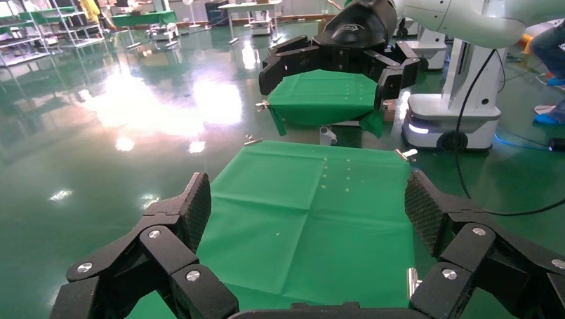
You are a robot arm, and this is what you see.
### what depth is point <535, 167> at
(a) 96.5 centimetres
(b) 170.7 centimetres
(b)

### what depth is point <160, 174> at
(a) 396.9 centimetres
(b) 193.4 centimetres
(b)

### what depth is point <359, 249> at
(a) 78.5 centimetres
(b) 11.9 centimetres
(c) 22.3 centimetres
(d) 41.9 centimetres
(a)

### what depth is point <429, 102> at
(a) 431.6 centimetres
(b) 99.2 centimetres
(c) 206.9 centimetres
(c)

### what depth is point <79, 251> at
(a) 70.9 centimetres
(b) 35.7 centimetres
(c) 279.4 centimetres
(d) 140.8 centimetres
(d)

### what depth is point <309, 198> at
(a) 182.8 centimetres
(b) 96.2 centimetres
(b)

